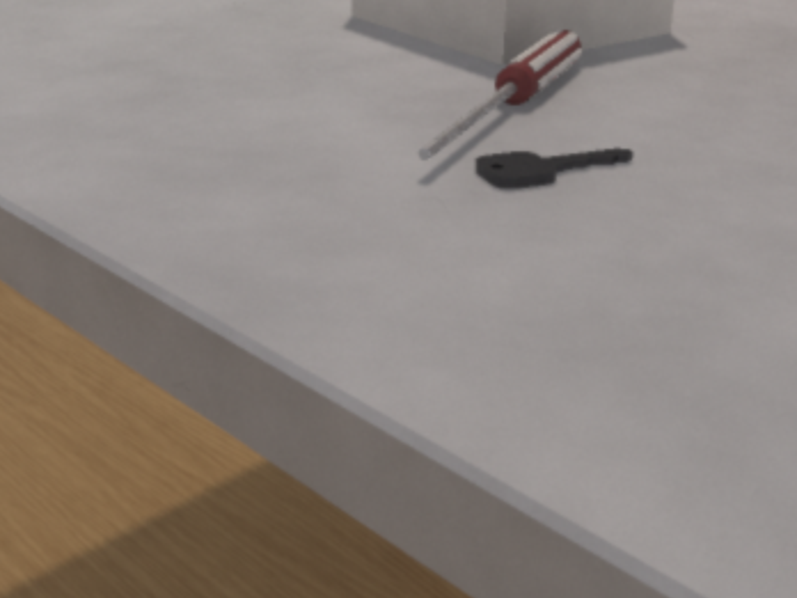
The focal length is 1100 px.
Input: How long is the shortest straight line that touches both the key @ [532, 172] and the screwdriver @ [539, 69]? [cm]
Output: 0.9 centimetres
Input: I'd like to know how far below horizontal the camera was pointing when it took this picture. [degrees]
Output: 27 degrees
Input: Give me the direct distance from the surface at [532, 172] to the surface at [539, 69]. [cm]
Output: 9.0 centimetres
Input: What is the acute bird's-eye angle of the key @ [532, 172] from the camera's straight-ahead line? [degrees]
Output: 68 degrees
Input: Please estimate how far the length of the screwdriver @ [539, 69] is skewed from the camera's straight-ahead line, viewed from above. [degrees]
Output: 24 degrees
